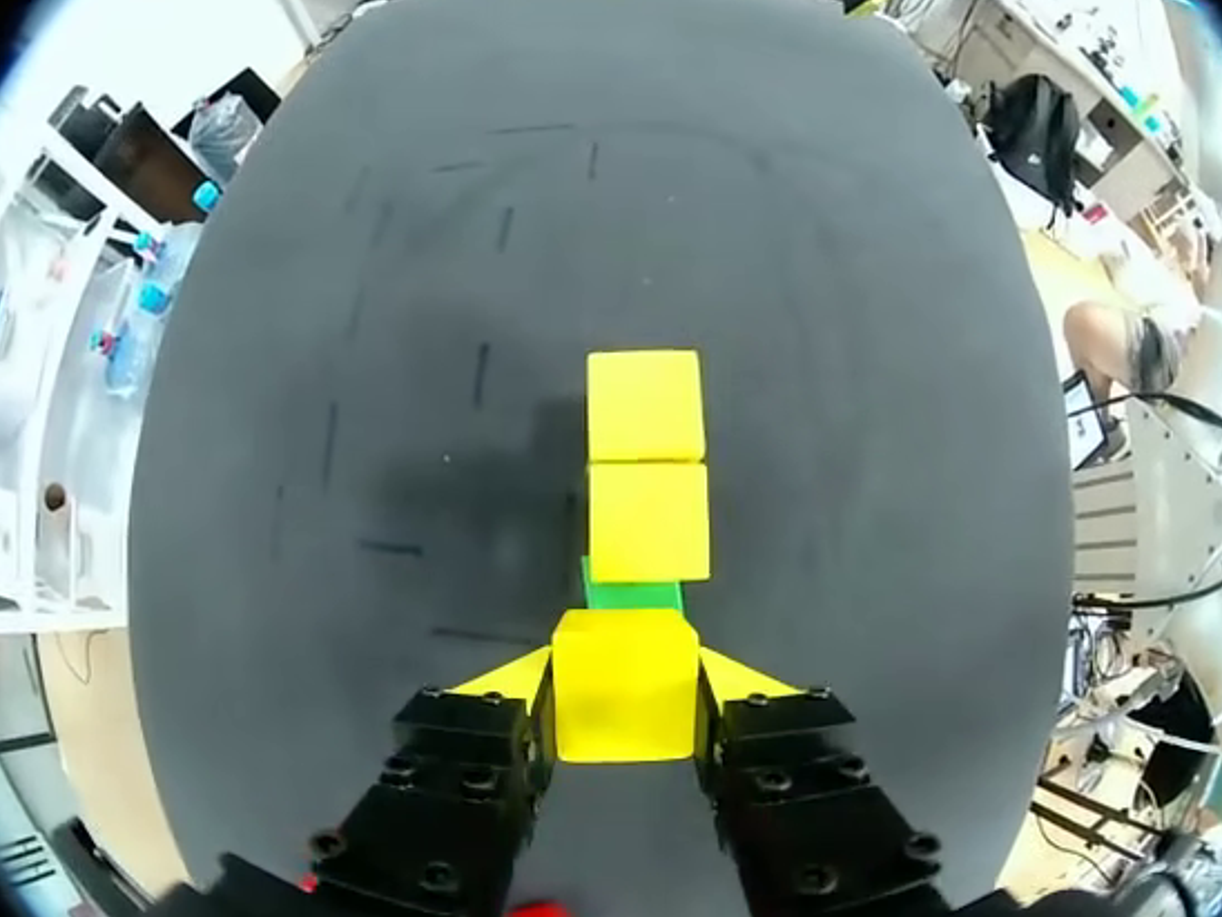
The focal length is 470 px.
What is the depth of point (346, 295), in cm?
22.5
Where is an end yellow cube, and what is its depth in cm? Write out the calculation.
Pixel: (650, 520)
Opposite edges: (589, 523), (708, 523)
Size in the image = 708 - 589 = 119 px
True size ≈ 3.0 cm
Distance from the camera = focal length × true size / size in the image = 470 × 3.0 / 119 = 11.8 cm
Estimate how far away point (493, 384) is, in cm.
21.7
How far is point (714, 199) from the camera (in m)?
0.24
